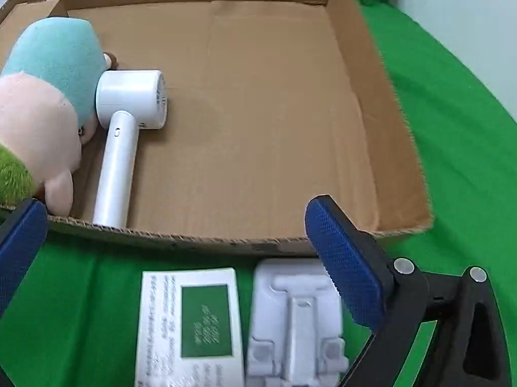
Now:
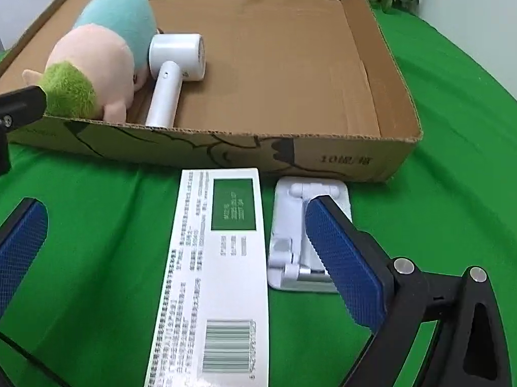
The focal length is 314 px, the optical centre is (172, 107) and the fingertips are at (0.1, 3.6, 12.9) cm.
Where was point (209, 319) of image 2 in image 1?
out of view
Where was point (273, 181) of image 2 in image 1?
[251, 263]
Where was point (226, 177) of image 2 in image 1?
[195, 283]
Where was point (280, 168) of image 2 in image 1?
[261, 253]
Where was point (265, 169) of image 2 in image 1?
[242, 254]
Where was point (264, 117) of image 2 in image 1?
[239, 176]
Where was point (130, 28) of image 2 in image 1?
[69, 74]
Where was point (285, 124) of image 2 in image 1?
[265, 185]
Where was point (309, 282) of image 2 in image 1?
out of view
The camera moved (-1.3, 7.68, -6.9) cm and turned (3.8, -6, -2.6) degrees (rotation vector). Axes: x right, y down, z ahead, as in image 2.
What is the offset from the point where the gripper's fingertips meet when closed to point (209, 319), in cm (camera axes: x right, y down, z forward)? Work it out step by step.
Same point in image 1: out of view, so can't triangulate
Estimated depth: about 16.4 cm
Right of the camera: about 2.3 cm
Down from the camera: about 13.5 cm
From the fingertips = (right, down, depth) - fingertips = (2.3, 13.5, 16.4) - (0.1, 3.6, 12.9) = (2.2, 9.9, 3.5) cm
Is that point where the fingertips would close? no
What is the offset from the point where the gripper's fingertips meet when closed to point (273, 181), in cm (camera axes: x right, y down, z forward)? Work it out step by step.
Same point in image 1: (251, 263)
Lens distortion: too large to triangulate
Estimated depth: about 27.7 cm
Right of the camera: about 9.4 cm
Down from the camera: about 6.9 cm
From the fingertips = (right, down, depth) - fingertips = (9.4, 6.9, 27.7) - (0.1, 3.6, 12.9) = (9.3, 3.3, 14.8) cm
Is that point where the fingertips would close? no
